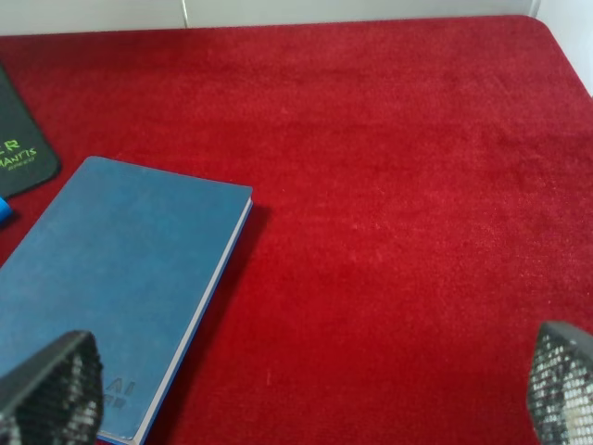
For alignment with the notebook @ (122, 260), the direction of travel is left.
Along where the gripper points, the separation between its tips and the notebook @ (122, 260) is 28.4cm.
